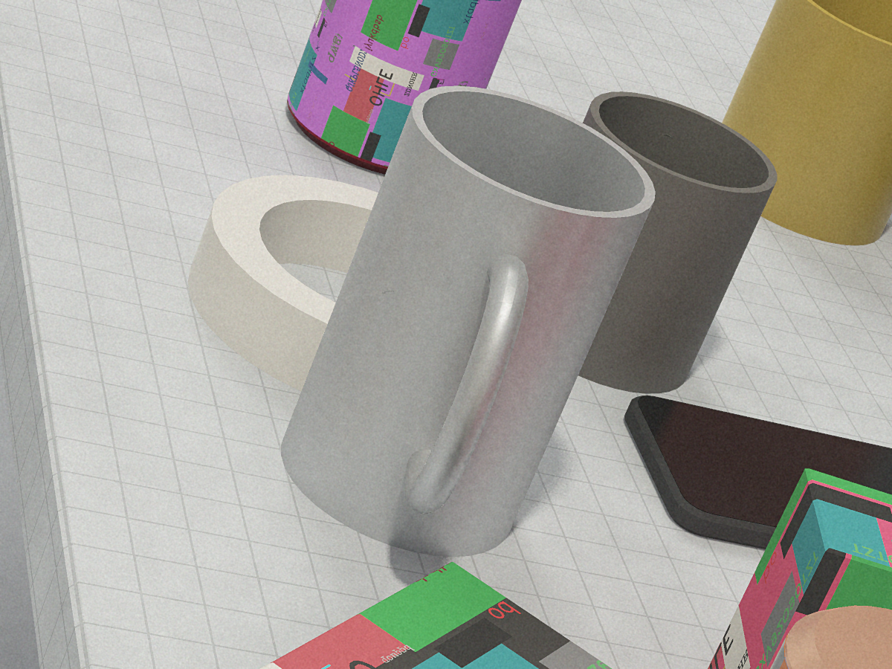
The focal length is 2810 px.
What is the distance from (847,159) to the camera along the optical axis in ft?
3.544

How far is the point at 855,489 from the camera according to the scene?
0.704m

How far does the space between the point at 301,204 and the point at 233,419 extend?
11.2 centimetres

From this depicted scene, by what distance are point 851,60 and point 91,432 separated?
404 mm

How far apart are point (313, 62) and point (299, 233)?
4.37 inches

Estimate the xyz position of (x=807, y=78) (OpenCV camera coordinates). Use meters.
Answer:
(0.138, -0.098, 1.073)

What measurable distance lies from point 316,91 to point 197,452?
0.792 ft

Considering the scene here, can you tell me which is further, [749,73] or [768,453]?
[749,73]

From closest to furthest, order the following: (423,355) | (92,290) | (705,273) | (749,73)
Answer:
(423,355) → (92,290) → (705,273) → (749,73)

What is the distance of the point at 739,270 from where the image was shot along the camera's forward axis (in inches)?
40.99

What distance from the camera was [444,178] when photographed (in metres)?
0.739

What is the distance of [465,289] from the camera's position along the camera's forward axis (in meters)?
0.745

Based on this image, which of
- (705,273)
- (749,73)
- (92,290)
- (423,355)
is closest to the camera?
(423,355)

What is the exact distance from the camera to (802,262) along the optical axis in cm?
107.0

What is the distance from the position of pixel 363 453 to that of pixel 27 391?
0.104m

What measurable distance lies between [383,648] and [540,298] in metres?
0.118

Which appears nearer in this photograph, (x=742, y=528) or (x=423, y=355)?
(x=423, y=355)

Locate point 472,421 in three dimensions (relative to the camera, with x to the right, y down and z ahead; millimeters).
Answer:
(7, 22, 720)

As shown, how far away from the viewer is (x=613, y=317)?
905mm

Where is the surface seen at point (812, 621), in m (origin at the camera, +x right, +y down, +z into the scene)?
(0.071, 0.055, 0.543)

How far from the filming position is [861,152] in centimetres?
107.9

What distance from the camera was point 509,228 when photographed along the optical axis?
73.6cm
